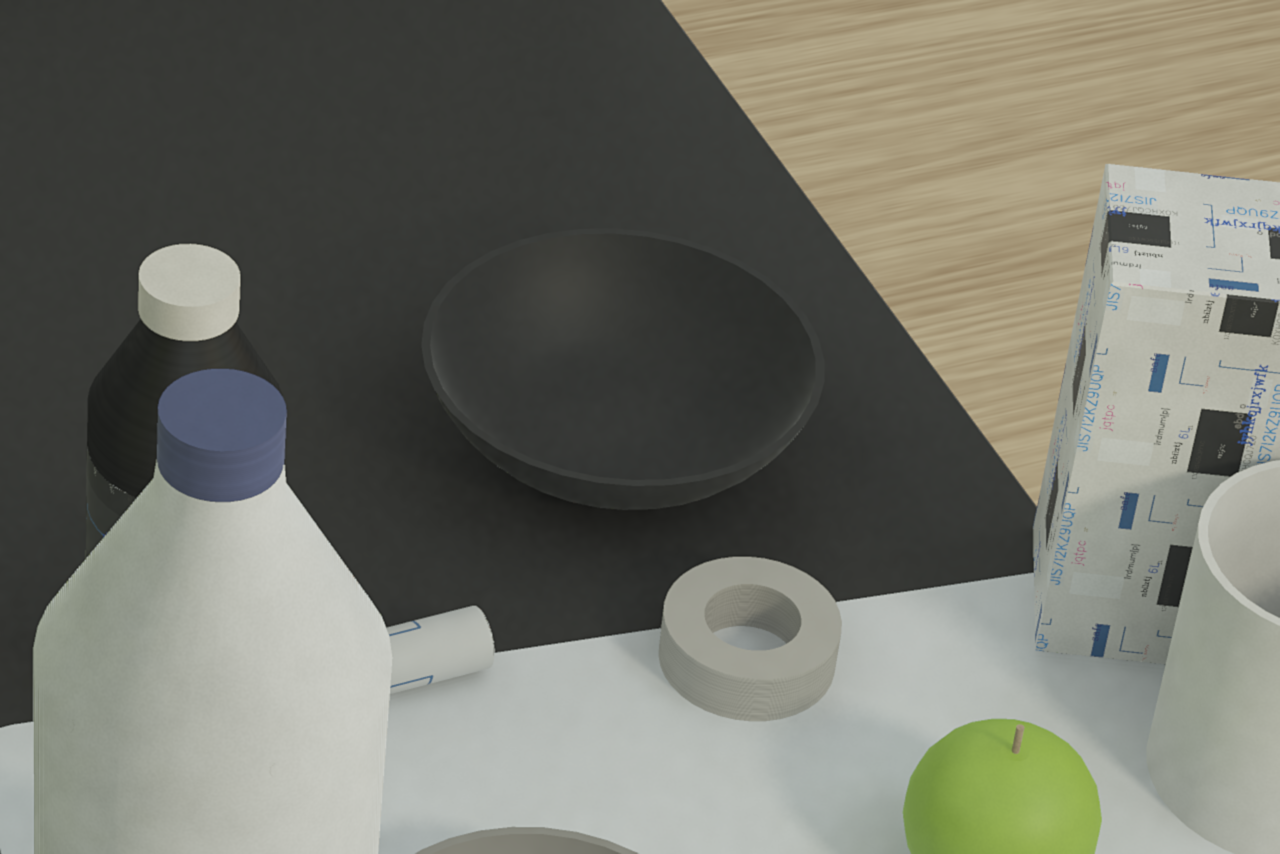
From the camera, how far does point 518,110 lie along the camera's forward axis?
163.4 cm

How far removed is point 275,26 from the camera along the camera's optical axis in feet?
5.451

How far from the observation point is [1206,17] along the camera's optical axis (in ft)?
9.416

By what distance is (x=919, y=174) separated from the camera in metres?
2.706

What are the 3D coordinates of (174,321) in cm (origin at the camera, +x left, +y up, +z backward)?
(13.8, 3.1, -127.1)

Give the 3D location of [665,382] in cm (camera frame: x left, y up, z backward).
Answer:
(-0.9, 1.6, -151.1)

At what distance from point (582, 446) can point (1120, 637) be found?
19.9 cm

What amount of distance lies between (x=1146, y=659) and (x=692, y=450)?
0.176 metres

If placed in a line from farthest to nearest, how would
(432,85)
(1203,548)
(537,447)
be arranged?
1. (432,85)
2. (537,447)
3. (1203,548)

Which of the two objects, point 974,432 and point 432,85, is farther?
point 432,85

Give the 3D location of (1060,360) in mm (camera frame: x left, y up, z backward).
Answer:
(-253, 40, -2575)

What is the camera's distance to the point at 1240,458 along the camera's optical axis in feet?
4.487

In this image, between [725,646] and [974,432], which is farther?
[974,432]

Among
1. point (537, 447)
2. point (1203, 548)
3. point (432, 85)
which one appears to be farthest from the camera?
point (432, 85)

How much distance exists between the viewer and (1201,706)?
1342 millimetres

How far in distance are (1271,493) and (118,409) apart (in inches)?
14.47

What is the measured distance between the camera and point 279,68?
5.382 feet

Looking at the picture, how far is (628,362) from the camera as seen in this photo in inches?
59.72

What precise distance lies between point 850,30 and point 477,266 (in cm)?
135.6

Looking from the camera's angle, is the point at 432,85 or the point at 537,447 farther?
the point at 432,85

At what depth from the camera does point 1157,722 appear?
137.7 cm

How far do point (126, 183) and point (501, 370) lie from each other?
6.92 inches

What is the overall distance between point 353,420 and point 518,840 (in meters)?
0.234
